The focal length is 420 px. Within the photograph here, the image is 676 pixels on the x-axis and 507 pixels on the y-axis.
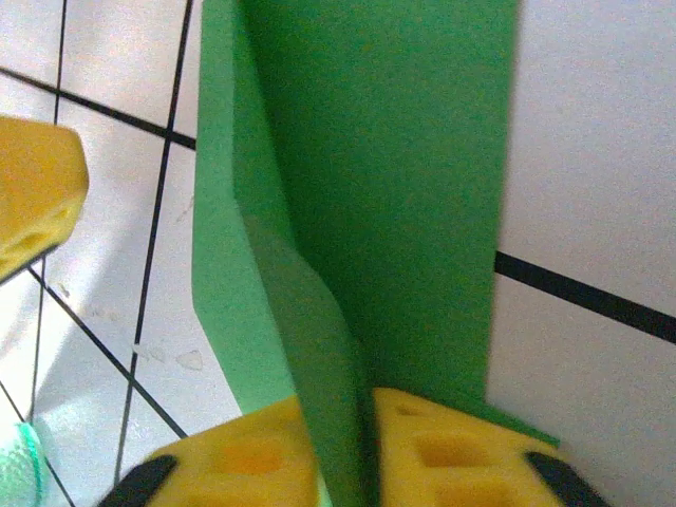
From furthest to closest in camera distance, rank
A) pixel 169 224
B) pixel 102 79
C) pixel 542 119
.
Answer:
1. pixel 102 79
2. pixel 169 224
3. pixel 542 119

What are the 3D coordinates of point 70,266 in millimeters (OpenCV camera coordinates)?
(-131, 4, 202)

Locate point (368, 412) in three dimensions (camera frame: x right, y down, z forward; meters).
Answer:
(0.007, 0.035, 0.095)

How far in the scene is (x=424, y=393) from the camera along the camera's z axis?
91 mm

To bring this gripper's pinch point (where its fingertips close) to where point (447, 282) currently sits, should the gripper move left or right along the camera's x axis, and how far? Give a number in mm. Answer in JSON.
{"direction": "right", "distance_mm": 21}

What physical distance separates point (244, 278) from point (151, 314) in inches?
2.27

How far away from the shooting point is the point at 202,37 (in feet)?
0.43

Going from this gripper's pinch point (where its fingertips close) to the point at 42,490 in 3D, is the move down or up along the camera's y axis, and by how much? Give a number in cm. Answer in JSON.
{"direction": "down", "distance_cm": 9.9}

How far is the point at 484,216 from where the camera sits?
8.1 cm

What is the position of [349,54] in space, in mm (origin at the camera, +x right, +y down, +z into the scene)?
(3, -48, 97)

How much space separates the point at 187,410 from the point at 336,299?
0.267 ft

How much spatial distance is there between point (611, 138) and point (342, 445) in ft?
0.23

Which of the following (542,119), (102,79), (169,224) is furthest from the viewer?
(102,79)

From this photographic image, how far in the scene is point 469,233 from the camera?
0.08m

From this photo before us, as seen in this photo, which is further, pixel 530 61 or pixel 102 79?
pixel 102 79

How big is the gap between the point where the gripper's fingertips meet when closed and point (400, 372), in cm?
1.5

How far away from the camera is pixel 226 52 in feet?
0.40

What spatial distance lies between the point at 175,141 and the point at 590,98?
123mm

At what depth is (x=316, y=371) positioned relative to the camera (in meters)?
0.07

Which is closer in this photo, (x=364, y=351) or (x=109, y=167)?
(x=364, y=351)

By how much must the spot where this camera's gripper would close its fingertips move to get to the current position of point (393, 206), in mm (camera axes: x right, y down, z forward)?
(10, -46, 0)

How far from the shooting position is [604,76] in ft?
0.22

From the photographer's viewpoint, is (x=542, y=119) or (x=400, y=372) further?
(x=400, y=372)

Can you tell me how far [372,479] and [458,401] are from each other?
2.3 cm

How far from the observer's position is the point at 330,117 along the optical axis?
0.10m

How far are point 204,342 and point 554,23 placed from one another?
0.13 m

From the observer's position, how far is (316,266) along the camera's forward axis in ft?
0.35
